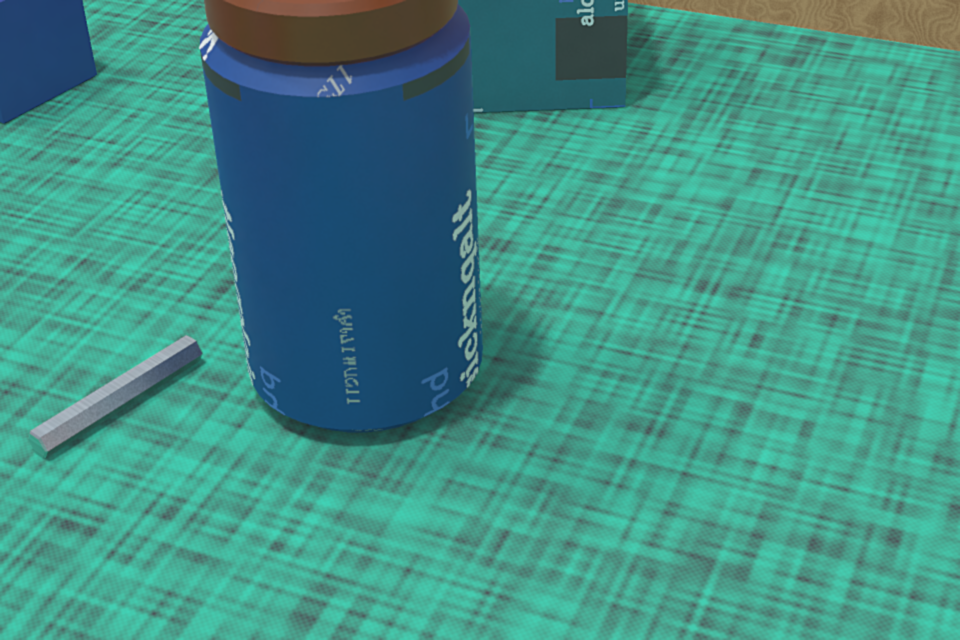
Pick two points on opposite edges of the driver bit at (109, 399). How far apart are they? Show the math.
True size ≈ 5.4 cm
Opposite edges: (33, 447), (198, 344)
Size in pixels = √((198 − 33)² + (447 − 344)²) = 195 px
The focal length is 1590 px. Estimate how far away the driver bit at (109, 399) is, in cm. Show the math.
Depth = focal length × true size ÷ size in pixels = 1590 × 5.4 ÷ 195 = 44.0 cm
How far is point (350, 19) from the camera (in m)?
0.342
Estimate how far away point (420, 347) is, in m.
0.397
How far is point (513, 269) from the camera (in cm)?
47.3
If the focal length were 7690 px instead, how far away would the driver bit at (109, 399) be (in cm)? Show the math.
Depth = focal length × true size ÷ size in pixels = 7690 × 5.4 ÷ 195 = 213.0 cm
